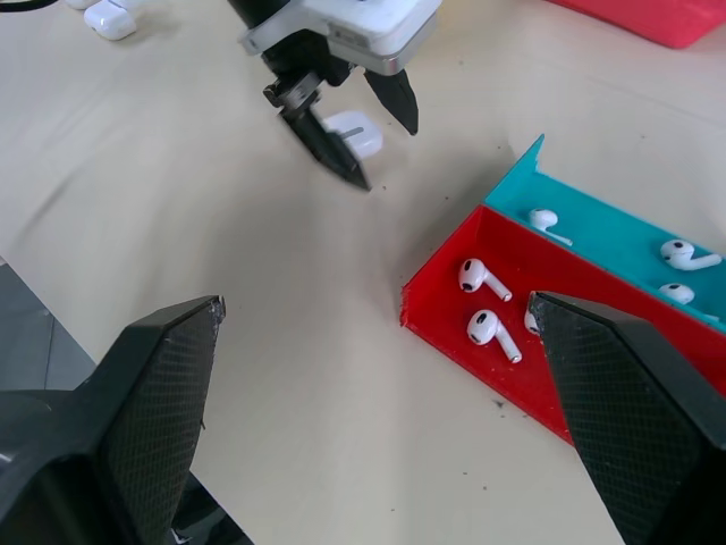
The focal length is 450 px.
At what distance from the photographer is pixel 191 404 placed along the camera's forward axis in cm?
8.2

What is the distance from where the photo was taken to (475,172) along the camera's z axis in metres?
0.316

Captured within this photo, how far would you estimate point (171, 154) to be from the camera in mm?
339

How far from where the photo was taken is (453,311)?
25.4 cm

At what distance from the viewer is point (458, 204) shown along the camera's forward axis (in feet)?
0.988

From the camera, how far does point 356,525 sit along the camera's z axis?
20.8 cm

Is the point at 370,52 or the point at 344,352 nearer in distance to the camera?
the point at 370,52

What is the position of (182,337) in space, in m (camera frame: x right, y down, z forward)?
(-0.031, 0.012, 0.079)

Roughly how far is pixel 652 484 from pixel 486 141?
300 mm

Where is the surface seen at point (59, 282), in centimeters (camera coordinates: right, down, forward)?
(-19.3, 0.6, 28.4)

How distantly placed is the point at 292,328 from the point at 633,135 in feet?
0.924

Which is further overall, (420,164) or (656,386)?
(420,164)

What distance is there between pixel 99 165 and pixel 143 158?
0.112 feet

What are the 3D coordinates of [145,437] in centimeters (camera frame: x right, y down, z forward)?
(-3.1, 2.4, 6.4)

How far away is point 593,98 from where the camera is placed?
351 mm

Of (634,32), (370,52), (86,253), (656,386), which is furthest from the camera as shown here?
(634,32)

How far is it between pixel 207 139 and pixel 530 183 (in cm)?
24.1

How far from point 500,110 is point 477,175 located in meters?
0.073

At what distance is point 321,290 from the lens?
0.273 metres

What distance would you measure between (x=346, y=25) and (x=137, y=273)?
200 millimetres

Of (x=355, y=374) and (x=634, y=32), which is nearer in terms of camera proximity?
(x=355, y=374)

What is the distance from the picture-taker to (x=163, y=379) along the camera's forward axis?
0.070m

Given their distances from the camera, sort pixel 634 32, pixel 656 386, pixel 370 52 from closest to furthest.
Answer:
pixel 656 386 → pixel 370 52 → pixel 634 32
